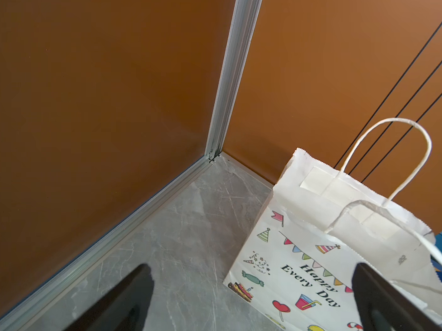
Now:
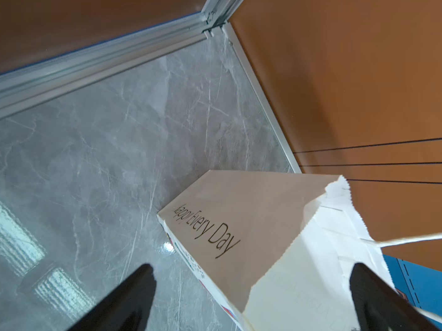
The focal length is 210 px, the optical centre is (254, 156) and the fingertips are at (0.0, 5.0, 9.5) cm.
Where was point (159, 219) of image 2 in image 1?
[226, 287]
